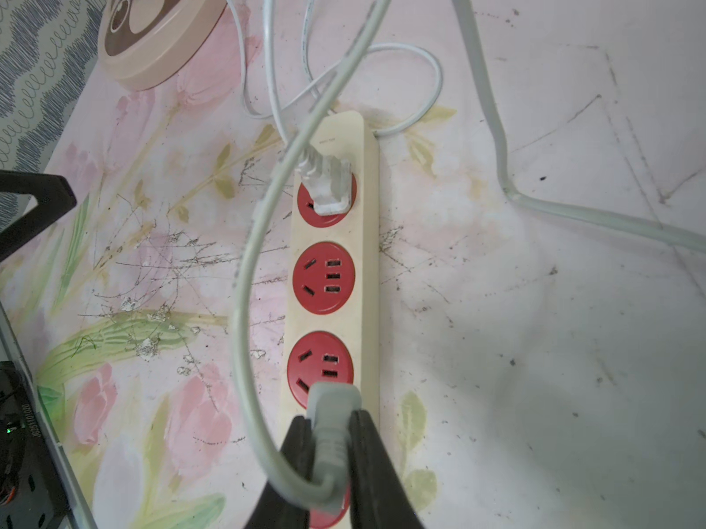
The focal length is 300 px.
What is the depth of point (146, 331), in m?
0.258
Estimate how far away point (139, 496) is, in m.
0.224
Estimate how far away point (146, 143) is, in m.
0.318
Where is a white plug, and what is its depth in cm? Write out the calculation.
Position in the image: (324, 171)
Opposite edges: (323, 155), (323, 215)
Size in the image = 215 - 155 = 60 px
Real size ≈ 3.0 cm
Distance = focal length · real size / size in the image = 300 · 3.0 / 60 = 15.0 cm
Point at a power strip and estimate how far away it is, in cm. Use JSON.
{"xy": [336, 329], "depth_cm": 15.2}
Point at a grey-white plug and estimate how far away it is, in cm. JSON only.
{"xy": [332, 397], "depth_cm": 10.0}
